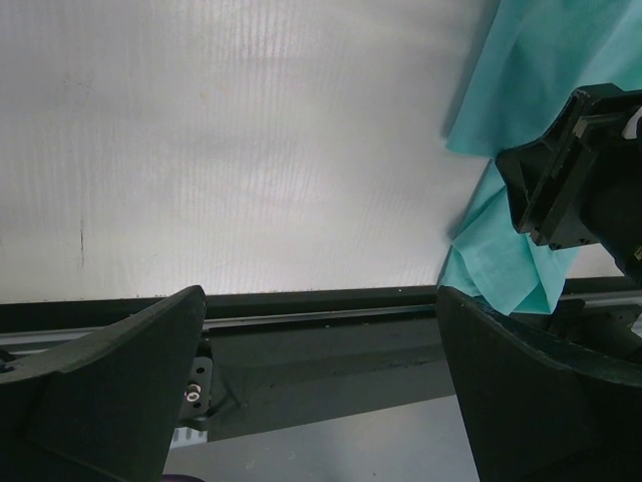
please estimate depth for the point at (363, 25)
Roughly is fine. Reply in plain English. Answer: Along the camera's viewing axis, the point at (363, 25) is 23 cm out.
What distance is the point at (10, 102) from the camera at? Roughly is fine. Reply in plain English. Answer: The range from the camera to the point at (10, 102) is 19 cm.
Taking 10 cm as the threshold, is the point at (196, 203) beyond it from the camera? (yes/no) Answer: yes
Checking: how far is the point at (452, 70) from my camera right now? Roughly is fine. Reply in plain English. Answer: The z-distance from the camera to the point at (452, 70) is 27 cm.
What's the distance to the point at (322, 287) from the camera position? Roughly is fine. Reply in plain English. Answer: The range from the camera to the point at (322, 287) is 32 cm.
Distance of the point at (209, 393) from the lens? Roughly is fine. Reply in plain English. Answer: The point at (209, 393) appears at a camera distance of 32 cm.
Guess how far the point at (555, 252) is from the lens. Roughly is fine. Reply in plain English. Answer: The camera sees the point at (555, 252) at a depth of 37 cm.
